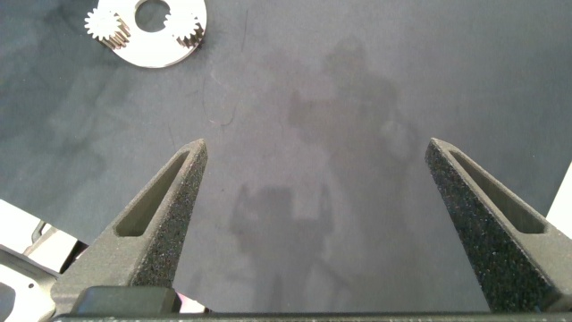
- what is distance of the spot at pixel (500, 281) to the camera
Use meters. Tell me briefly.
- Roughly 0.080 m.
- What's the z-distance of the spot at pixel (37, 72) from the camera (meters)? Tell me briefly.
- 0.377 m, roughly.
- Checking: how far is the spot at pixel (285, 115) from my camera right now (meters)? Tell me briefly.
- Around 0.390 m.
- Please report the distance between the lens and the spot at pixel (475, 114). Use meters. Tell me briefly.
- Looks like 0.405 m.
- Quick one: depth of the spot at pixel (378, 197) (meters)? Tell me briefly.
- The spot at pixel (378, 197) sits about 0.391 m away.
